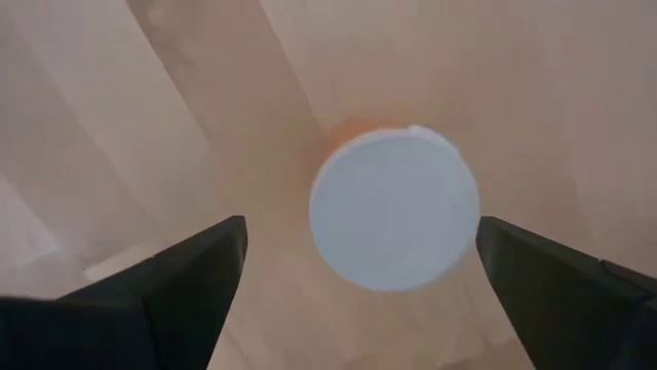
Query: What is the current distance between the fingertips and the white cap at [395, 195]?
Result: That's about 0.029m.
